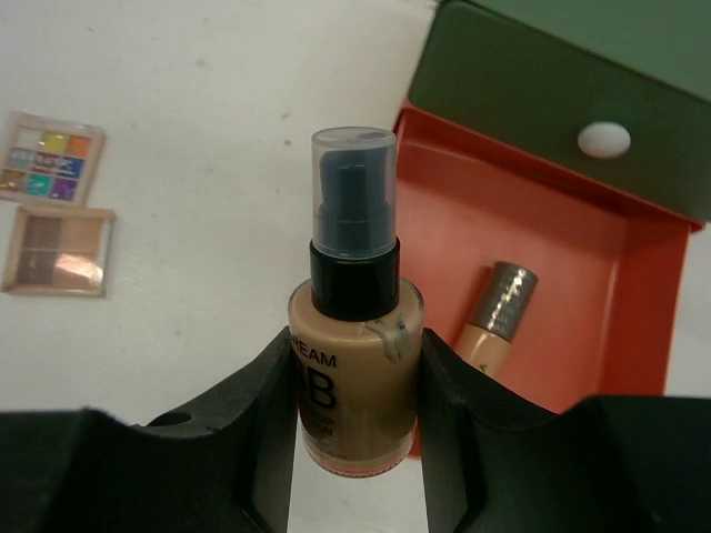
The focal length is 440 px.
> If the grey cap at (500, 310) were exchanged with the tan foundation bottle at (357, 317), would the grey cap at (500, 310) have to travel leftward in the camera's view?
yes
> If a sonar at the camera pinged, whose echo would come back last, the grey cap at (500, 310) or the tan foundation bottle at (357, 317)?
the grey cap
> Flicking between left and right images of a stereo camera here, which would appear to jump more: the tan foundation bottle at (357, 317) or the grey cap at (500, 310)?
the tan foundation bottle
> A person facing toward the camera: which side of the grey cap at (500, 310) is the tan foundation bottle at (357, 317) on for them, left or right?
right
